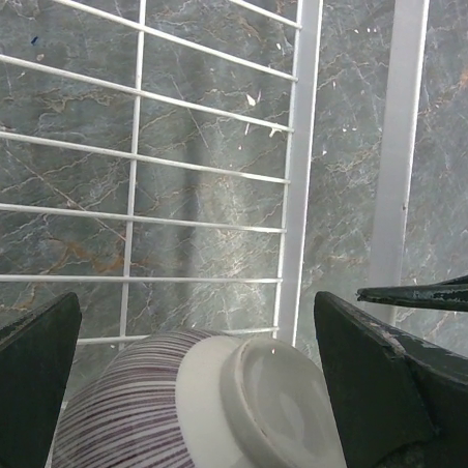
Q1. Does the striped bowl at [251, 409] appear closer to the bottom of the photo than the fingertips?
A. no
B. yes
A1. B

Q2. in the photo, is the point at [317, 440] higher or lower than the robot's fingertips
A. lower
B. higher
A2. A

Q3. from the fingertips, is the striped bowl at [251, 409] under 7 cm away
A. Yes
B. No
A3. A

